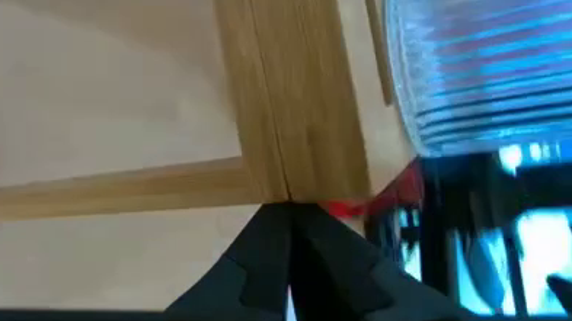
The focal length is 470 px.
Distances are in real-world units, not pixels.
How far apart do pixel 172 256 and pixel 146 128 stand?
3.20 inches

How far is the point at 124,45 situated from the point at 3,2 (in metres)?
0.08

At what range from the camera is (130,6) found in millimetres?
279

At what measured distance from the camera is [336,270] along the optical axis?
7.2cm

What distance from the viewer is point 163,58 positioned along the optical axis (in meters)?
0.30

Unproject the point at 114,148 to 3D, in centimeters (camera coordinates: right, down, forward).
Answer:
(-9.6, -0.6, 25.5)

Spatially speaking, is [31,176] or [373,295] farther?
[31,176]

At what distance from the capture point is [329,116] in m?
0.11

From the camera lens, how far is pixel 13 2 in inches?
8.07

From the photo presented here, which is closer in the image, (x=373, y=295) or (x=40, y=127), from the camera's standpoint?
(x=373, y=295)

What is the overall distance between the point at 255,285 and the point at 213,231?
276mm

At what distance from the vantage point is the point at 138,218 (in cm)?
26.8

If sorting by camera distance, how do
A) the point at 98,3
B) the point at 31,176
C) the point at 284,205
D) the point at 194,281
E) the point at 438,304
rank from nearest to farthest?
the point at 438,304 → the point at 284,205 → the point at 31,176 → the point at 98,3 → the point at 194,281

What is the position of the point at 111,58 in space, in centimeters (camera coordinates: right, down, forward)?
(-10.1, -5.9, 26.0)

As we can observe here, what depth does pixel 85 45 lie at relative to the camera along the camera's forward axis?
243 millimetres

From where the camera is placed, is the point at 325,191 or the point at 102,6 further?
the point at 102,6

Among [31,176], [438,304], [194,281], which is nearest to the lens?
[438,304]

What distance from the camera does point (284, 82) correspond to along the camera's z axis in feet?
0.35

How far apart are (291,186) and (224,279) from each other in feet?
0.15

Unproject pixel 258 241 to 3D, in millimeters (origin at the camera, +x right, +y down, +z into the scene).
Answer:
(-5, 14, 80)

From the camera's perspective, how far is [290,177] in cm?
10.8

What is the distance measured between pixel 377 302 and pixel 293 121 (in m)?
0.05

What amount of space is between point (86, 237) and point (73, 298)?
1.17 inches
